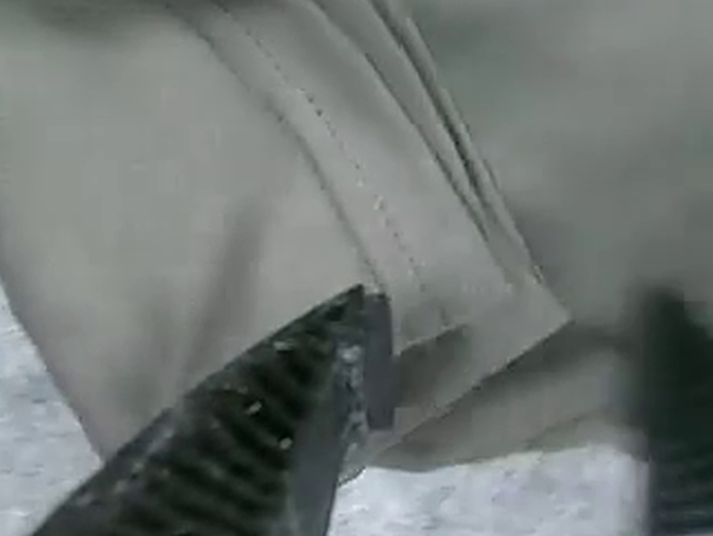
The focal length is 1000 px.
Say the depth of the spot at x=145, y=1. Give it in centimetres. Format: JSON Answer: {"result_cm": 15.3}
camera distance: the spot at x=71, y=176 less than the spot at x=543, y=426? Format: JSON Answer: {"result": true}
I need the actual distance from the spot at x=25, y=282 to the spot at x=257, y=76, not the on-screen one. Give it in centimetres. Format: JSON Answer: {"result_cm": 5.1}
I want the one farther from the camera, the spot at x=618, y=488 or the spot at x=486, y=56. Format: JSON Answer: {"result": "spot at x=618, y=488"}
